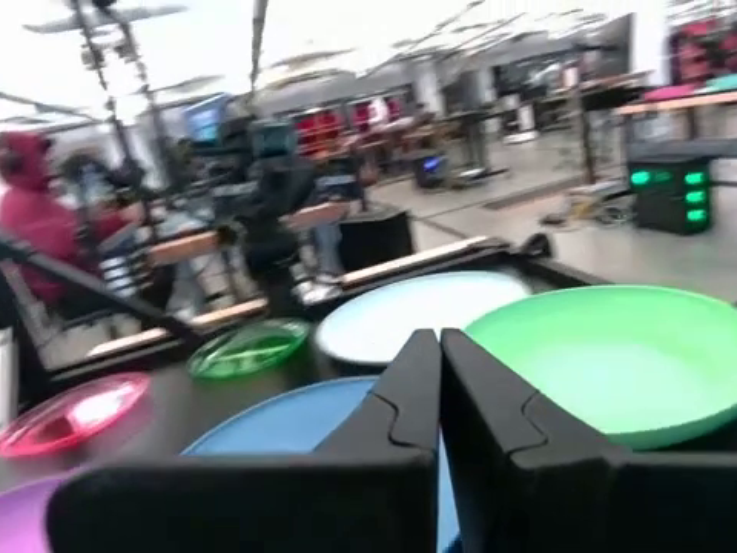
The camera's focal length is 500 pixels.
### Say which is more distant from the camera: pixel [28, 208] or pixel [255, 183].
pixel [28, 208]

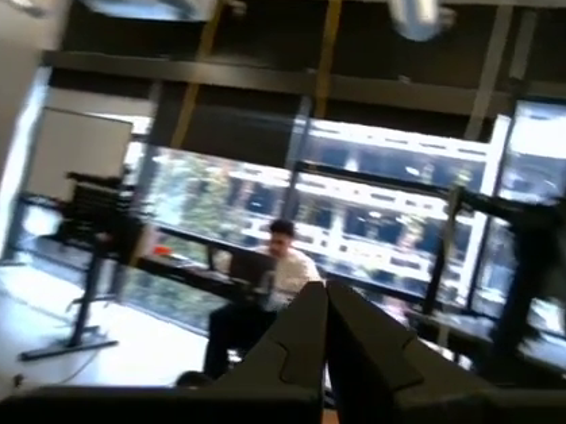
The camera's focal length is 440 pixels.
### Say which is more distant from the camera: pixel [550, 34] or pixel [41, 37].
pixel [41, 37]

